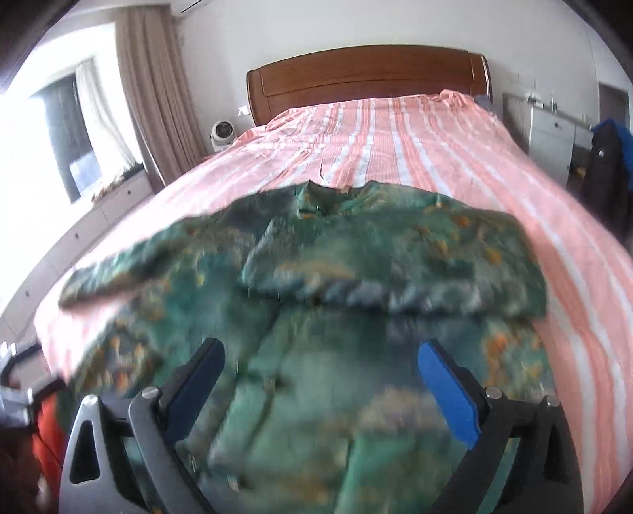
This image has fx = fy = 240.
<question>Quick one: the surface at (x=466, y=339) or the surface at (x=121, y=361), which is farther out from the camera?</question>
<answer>The surface at (x=121, y=361).</answer>
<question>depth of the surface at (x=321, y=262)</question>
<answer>Approx. 10.7 in.</answer>
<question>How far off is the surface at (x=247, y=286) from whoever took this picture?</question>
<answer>Approx. 11.5 in.</answer>
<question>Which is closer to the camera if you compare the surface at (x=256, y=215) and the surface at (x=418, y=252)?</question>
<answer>The surface at (x=418, y=252).</answer>
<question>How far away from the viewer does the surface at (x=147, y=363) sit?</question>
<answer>Approx. 8.4 in.</answer>
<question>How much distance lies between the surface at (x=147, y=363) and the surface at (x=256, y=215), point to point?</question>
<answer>Approx. 12.5 in.</answer>
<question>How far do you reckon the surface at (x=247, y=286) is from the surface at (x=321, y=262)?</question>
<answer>Approx. 3.9 in.</answer>
